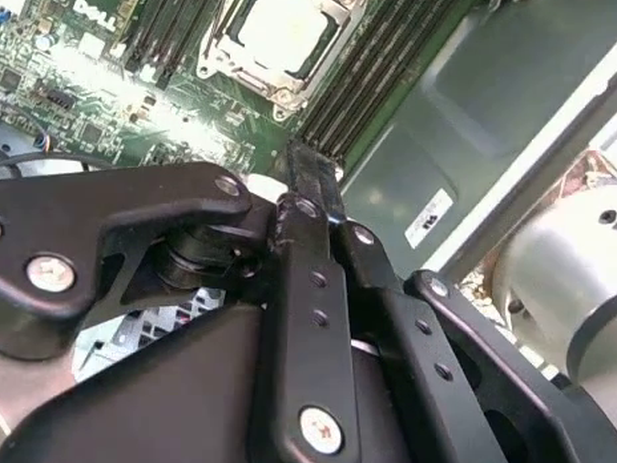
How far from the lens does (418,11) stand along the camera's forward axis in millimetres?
316

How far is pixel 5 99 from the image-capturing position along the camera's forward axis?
31.8 cm

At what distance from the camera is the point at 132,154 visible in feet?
1.14

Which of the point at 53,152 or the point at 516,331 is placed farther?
the point at 516,331

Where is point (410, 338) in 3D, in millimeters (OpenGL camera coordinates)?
(17, -18, -91)

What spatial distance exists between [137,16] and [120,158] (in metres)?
0.10

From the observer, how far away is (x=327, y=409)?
0.07 meters

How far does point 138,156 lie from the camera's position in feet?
1.14

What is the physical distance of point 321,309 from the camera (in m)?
0.09

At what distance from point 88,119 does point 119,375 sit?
0.31m

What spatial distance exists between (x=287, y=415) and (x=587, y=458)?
0.181ft

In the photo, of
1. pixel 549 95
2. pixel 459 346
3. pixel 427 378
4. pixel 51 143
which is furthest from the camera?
pixel 51 143

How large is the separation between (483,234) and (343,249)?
0.392ft

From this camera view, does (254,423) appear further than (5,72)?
No

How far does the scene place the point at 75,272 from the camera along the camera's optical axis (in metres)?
0.07

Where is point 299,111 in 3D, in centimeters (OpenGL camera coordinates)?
(-0.6, 7.9, -34.3)

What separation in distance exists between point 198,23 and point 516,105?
0.18 meters

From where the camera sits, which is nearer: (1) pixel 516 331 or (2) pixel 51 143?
(2) pixel 51 143

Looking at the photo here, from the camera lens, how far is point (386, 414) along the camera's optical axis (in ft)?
0.27

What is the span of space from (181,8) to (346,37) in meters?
0.10

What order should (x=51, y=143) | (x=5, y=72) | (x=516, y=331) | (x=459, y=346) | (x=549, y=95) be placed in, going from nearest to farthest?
(x=459, y=346)
(x=549, y=95)
(x=5, y=72)
(x=51, y=143)
(x=516, y=331)

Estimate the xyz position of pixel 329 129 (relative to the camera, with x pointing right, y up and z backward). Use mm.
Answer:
(13, 68, -351)

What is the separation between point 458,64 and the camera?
1.029 ft
